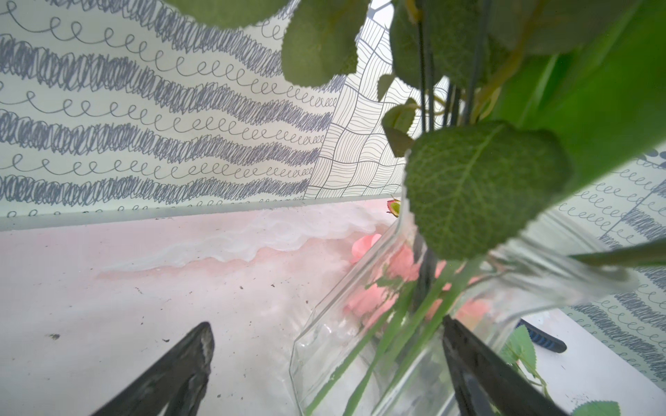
### Distance, point (264, 108) to point (143, 216) (centimeters)? Roughly is fine. Just the number.
18

### Quick one: depth of point (264, 108) (centimeters)? Roughly is fine. Just the number.
29

### How far are point (185, 346) and point (233, 253) from each other (centimeters)? Roughly is fine. Just the number.
19

### Which of these two is further from the camera: point (233, 253), point (174, 364)?
point (233, 253)

### Point (185, 346) — depth (centimeters)? Roughly is fine. Just the number.
8

### does the camera sit more than 11cm from point (195, 149)
Reply YES or NO.
YES

### What's the spatial distance between point (195, 149) and point (195, 63) (centimeters)? Roughly is fine. Just the number.
9

### what depth is point (143, 216) at
Give it in centimeters. Roughly is fine. Just the number.
27

